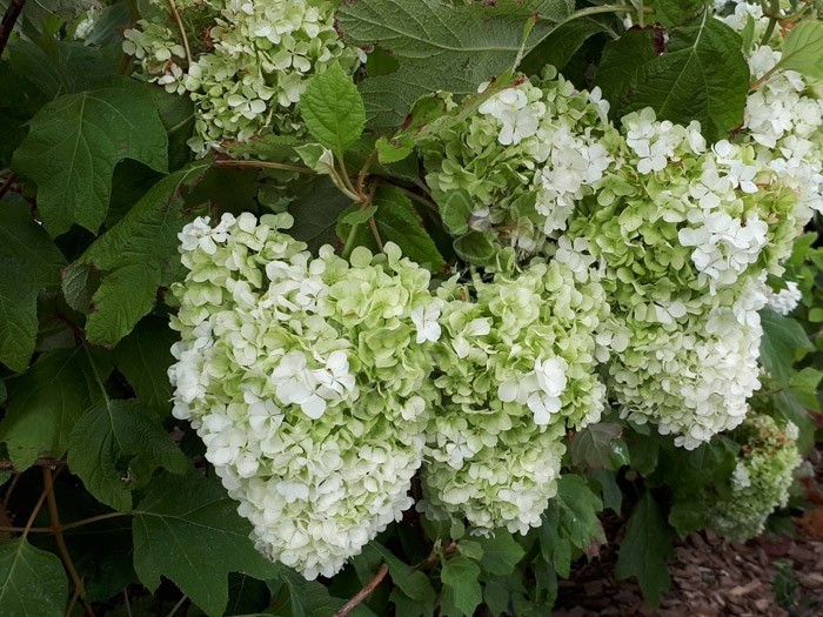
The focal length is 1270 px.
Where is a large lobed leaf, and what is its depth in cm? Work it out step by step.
Pixel: (136, 256)
Opposite edges: (94, 341), (200, 162)
Size in pixels = sqrt((200 - 94)**2 + (341 - 162)**2) = 208 px
Physical size ~ 13.5 cm
Distance = focal length * physical size / size in pixels = 1270 * 13.5 / 208 = 82.4 cm
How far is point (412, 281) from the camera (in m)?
0.751
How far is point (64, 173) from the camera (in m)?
0.867
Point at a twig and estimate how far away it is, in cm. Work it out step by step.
Pixel: (60, 538)
Opposite edges: (42, 468), (88, 614)
Size in pixels = sqrt((88 - 42)**2 + (614 - 468)**2) = 153 px
Physical size ~ 12.0 cm
Distance = focal length * physical size / size in pixels = 1270 * 12.0 / 153 = 99.6 cm
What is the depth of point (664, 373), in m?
0.837
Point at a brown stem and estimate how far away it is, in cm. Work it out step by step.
Pixel: (262, 165)
Opposite edges: (214, 161), (313, 172)
Size in pixels = sqrt((313 - 214)**2 + (172 - 161)**2) = 100 px
Physical size ~ 6.2 cm
Distance = focal length * physical size / size in pixels = 1270 * 6.2 / 100 = 78.7 cm
